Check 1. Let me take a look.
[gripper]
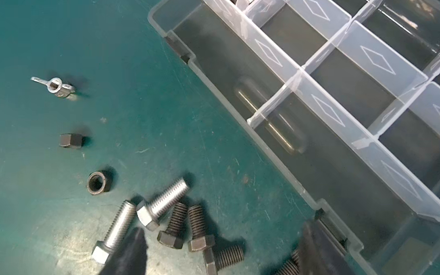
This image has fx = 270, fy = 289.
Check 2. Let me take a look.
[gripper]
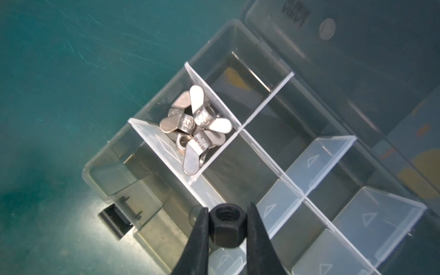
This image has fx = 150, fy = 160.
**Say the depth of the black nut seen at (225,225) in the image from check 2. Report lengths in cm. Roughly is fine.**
8 cm

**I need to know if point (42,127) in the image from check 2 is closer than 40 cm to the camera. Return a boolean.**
True

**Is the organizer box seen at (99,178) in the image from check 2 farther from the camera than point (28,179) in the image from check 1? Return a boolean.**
False

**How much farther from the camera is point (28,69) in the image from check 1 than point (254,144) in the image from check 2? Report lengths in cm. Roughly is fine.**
18 cm

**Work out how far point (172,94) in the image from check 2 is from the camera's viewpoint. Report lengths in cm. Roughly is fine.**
16 cm

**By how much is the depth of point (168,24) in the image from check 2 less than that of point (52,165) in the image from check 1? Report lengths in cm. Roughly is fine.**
10 cm

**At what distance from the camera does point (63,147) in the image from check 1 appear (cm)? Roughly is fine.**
28 cm

